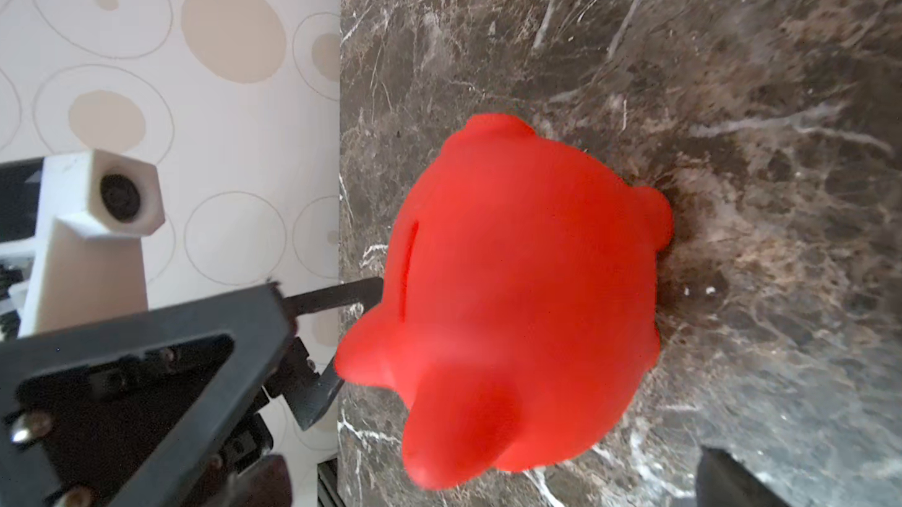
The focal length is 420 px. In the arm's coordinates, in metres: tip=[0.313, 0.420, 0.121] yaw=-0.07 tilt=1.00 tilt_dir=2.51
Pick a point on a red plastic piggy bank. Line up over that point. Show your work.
Red plastic piggy bank: pixel (510, 337)
Where the gripper would land: (717, 381)
Gap right in the picture ≈ -0.016 m
Gap up in the picture ≈ 0.024 m
Picture right, in the arm's axes = (cos(yaw), sin(yaw)) = (cos(-0.07), sin(-0.07)) = (0.998, -0.070)
Picture up, in the arm's axes = (-sin(yaw), cos(yaw)) = (0.070, 0.998)
Move = gap right · picture right + gap up · picture up = -0.016 · (0.998, -0.070) + 0.024 · (0.070, 0.998) = (-0.014, 0.025) m
New position = tip + move = (0.313, 0.420) + (-0.014, 0.025) = (0.299, 0.445) m
Length of the move = √((-0.014)² + 0.025²) = 0.029 m
Lined up to begin with (within 0.02 m)? 0.029 ≥ 0.02, so no
